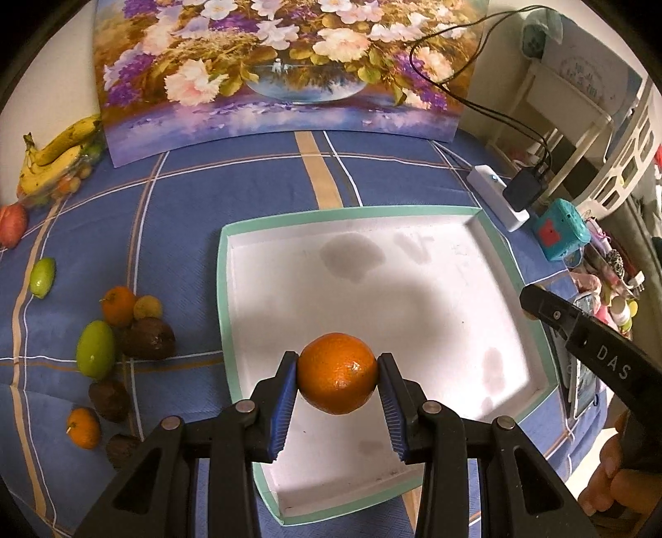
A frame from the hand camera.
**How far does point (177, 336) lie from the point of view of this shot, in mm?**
175 mm.

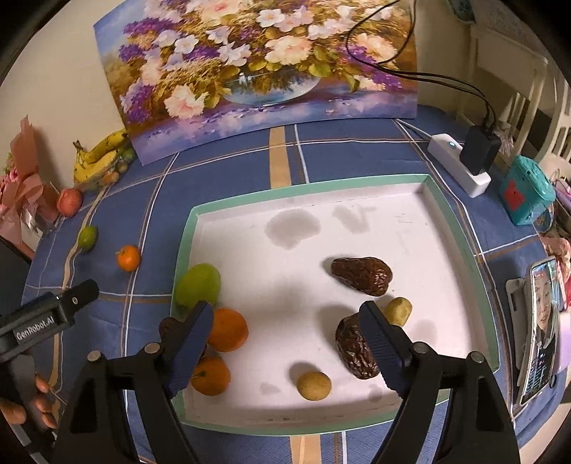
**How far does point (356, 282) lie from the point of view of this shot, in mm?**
174 mm.

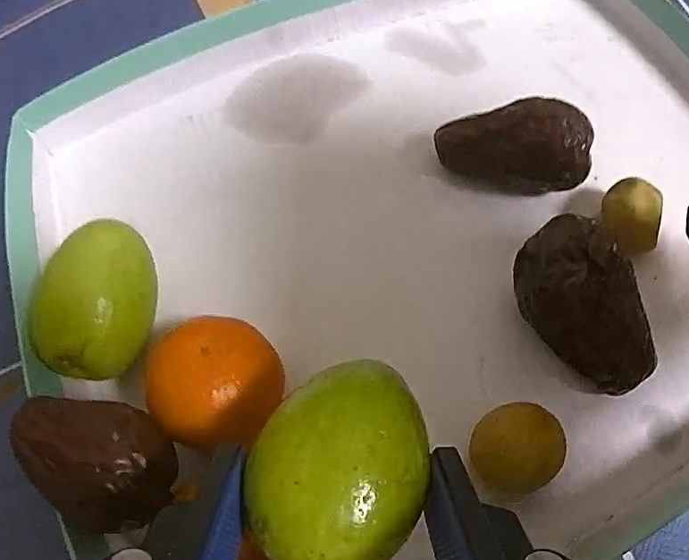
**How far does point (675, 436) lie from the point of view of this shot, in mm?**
160 mm.

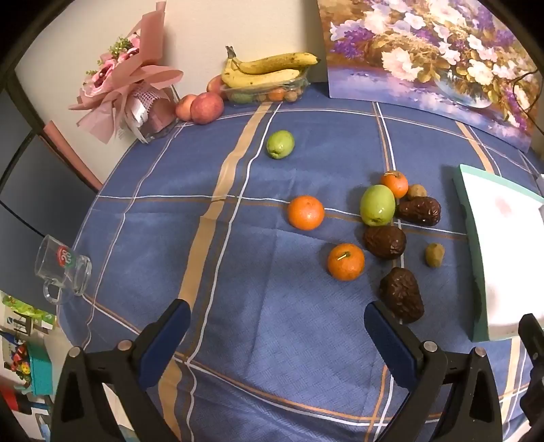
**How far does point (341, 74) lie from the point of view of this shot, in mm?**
300 mm.

